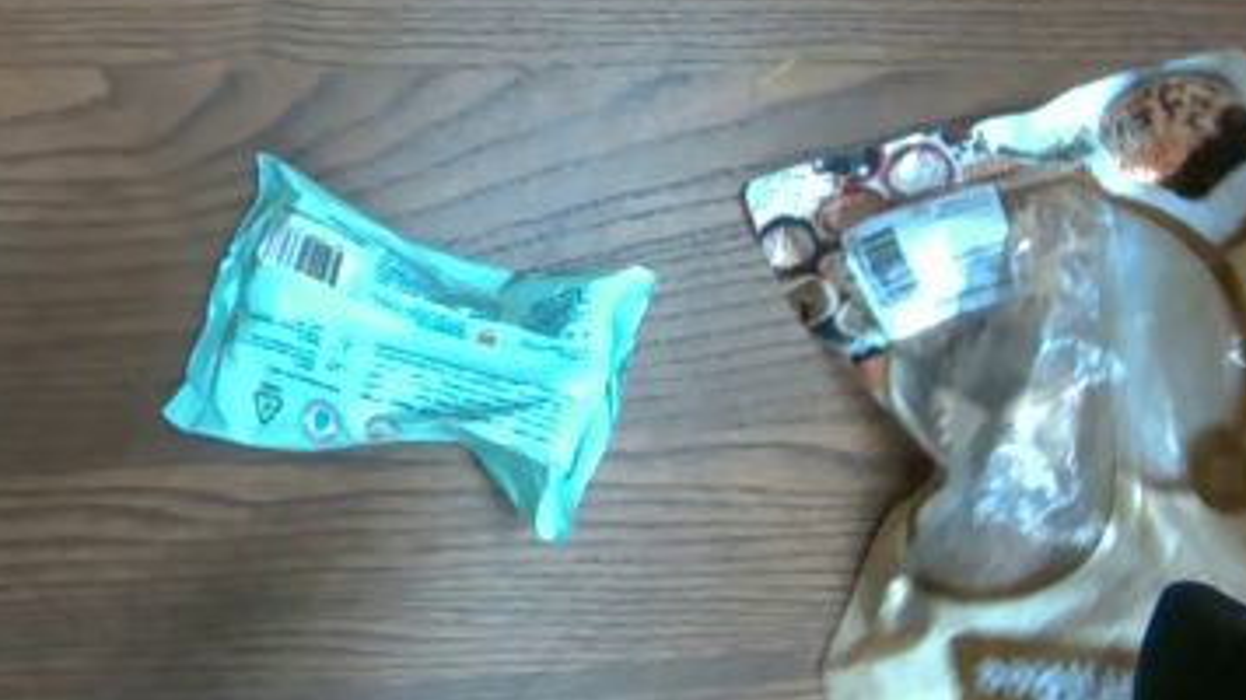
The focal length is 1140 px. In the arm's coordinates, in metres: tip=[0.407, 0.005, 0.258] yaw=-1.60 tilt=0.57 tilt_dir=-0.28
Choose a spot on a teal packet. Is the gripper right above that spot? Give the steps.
Teal packet: pixel (379, 344)
Spot straight below the gripper: (383, 440)
Error right in the image ~ -0.002 m
Error up in the image ~ 0.027 m
Image right, in the arm's axes = (cos(yaw), sin(yaw)) = (cos(-1.60), sin(-1.60)) = (-0.029, -1.000)
Image up, in the arm's axes = (-sin(yaw), cos(yaw)) = (1.000, -0.029)
Move = error right * image right + error up * image up = -0.002 * (-0.029, -1.000) + 0.027 * (1.000, -0.029) = (0.027, 0.001) m
New position = tip + move = (0.407, 0.005) + (0.027, 0.001) = (0.434, 0.006) m
Length of the move = sqrt(0.027**2 + 0.001**2) = 0.027 m
Lined up (within 0.02 m)? 0.027 >= 0.02, so no
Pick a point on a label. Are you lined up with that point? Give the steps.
Label: pixel (929, 246)
Spot straight below the gripper: (383, 440)
Error right in the image ~ 0.185 m
Error up in the image ~ 0.063 m
Image right, in the arm's axes = (cos(yaw), sin(yaw)) = (cos(-1.60), sin(-1.60)) = (-0.029, -1.000)
Image up, in the arm's axes = (-sin(yaw), cos(yaw)) = (1.000, -0.029)
Move = error right * image right + error up * image up = 0.185 * (-0.029, -1.000) + 0.063 * (1.000, -0.029) = (0.058, -0.187) m
New position = tip + move = (0.407, 0.005) + (0.058, -0.187) = (0.465, -0.182) m
Length of the move = sqrt(0.058**2 + (-0.187)**2) = 0.196 m
Lined up (within 0.02 m)? 0.196 >= 0.02, so no
